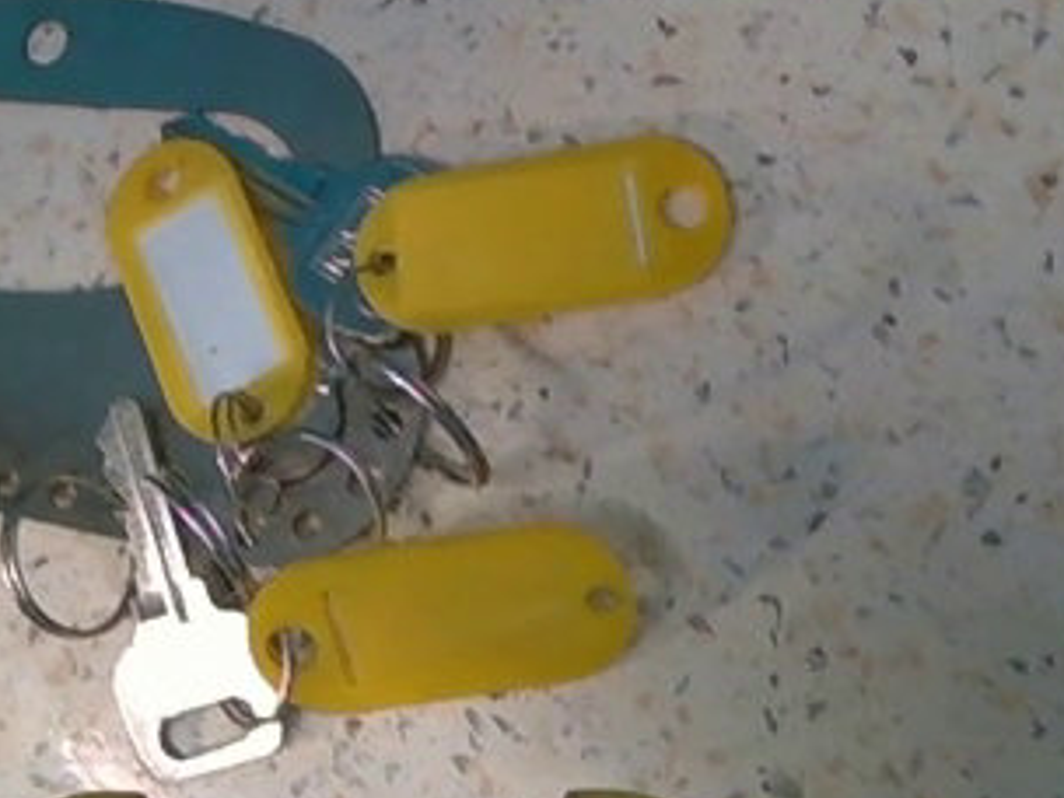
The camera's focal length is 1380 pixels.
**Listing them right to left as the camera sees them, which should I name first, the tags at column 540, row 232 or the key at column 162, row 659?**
the tags

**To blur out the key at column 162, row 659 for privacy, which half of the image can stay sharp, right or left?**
right

